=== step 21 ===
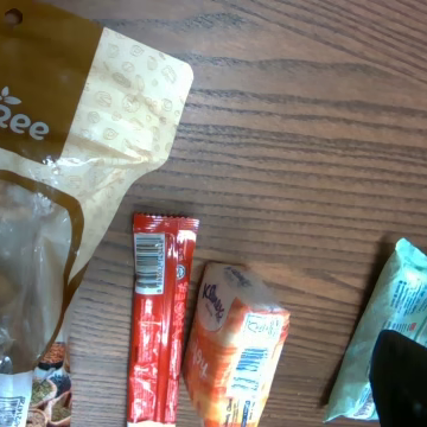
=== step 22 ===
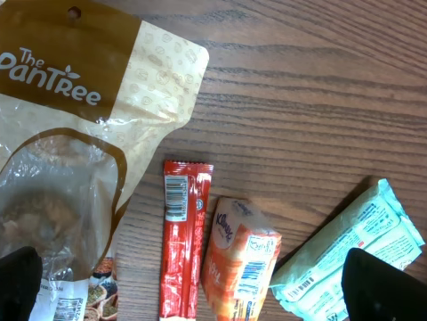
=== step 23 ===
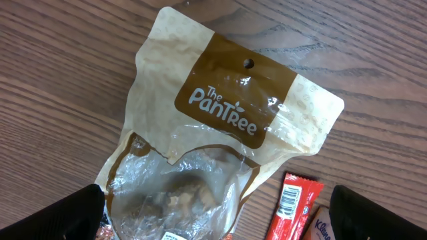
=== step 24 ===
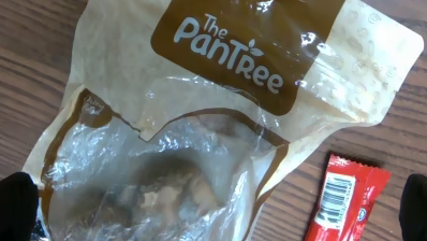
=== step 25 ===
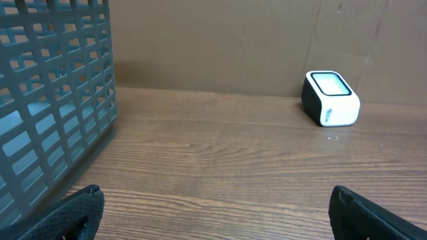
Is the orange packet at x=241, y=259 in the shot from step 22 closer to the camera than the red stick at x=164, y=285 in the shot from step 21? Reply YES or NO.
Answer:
YES.
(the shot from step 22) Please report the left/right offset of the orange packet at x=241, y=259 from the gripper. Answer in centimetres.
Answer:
Right: 3.3 cm.
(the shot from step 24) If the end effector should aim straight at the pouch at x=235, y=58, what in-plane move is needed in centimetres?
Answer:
Right: 1.0 cm, up: 0.9 cm.
